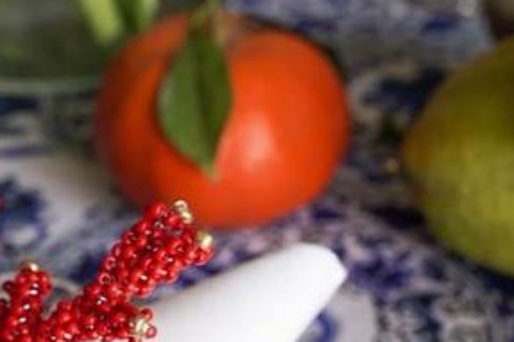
1. What's the range from the camera to the green stem leaf at (196, 95)?
Options: 45 cm | 67 cm
45 cm
2. Would you mind estimating how wide the green stem leaf at (196, 95) is?
Options: 3 cm | 2 cm | 4 cm
2 cm
